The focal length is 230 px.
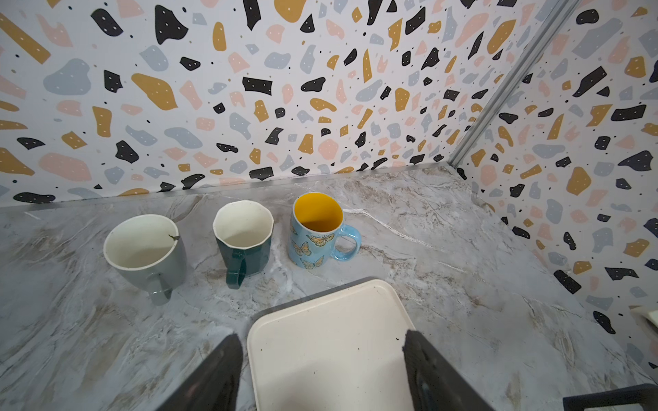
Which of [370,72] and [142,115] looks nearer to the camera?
[142,115]

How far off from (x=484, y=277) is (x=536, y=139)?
0.40m

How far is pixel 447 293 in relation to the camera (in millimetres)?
473

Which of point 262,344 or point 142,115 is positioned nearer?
point 262,344

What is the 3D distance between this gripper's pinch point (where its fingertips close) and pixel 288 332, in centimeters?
30.0

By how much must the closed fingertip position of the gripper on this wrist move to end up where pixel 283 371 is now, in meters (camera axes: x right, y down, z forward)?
(-0.059, 0.158, 0.238)

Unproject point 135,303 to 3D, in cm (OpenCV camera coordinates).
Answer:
(-28.5, 12.2, 34.8)

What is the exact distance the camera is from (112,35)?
308 mm

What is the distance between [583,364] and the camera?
442 millimetres

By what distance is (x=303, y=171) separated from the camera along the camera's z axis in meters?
0.61

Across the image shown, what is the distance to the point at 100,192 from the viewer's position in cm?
44.9

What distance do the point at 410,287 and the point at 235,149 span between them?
453 millimetres

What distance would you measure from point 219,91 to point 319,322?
408 mm

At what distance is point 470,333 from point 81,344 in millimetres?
611

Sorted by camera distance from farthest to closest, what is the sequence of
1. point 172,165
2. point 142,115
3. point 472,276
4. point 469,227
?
1. point 469,227
2. point 472,276
3. point 172,165
4. point 142,115

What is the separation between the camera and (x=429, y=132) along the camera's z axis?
2.253 feet

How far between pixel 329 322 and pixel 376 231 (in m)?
0.23

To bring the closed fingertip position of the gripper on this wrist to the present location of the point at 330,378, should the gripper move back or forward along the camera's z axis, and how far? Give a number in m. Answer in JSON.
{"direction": "forward", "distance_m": 0.245}

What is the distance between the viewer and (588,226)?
0.56 metres

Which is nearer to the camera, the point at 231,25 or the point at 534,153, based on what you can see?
the point at 231,25

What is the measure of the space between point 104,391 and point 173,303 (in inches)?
4.38

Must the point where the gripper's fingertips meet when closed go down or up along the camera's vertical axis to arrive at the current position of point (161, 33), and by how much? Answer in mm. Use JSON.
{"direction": "up", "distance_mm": 291}

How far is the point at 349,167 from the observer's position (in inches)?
26.33

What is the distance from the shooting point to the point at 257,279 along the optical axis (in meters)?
0.41

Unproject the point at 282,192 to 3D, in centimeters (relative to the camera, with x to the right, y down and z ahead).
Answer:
(-10.0, -5.0, 54.4)

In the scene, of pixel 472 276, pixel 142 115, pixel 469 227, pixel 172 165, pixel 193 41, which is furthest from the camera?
pixel 469 227

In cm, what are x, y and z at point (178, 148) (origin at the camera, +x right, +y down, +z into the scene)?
(-28.4, -12.3, 44.6)
